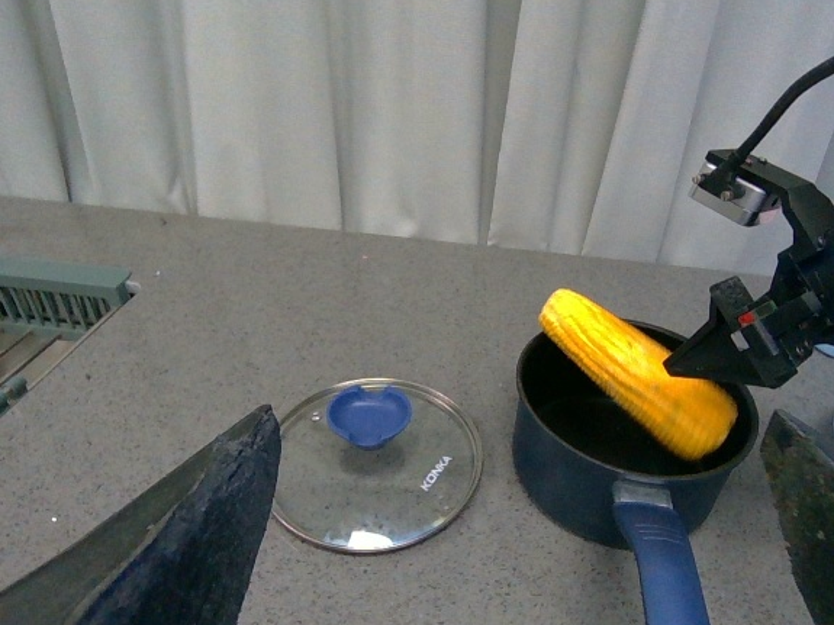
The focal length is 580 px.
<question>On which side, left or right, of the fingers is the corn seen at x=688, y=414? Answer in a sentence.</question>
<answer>To grasp the corn, the jaws have to slide right.</answer>
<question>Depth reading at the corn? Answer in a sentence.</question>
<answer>From the viewpoint of this photo, the corn is 38.1 centimeters away.</answer>
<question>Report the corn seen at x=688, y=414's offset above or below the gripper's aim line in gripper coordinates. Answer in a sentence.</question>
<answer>The up/down offset of the corn seen at x=688, y=414 from the tool axis, in gripper coordinates, is 17.7 centimeters down.</answer>
